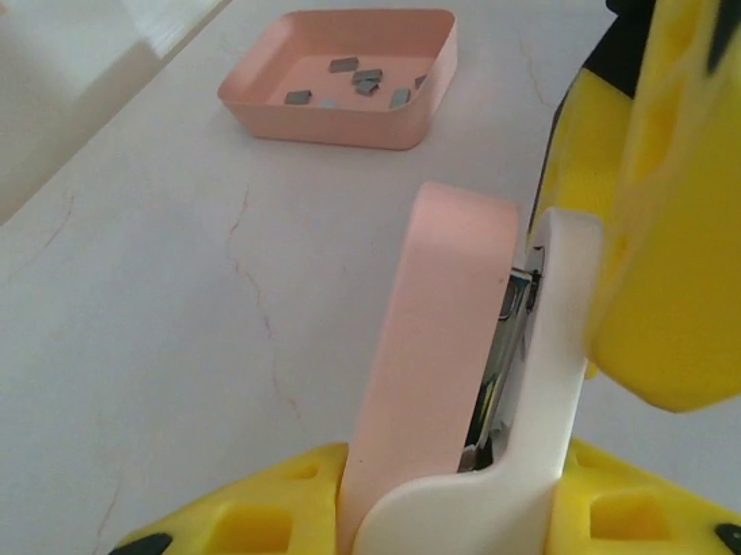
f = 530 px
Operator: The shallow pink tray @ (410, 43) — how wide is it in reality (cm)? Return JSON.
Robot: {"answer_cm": 19.2}
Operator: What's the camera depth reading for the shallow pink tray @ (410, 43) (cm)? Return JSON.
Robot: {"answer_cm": 47.1}
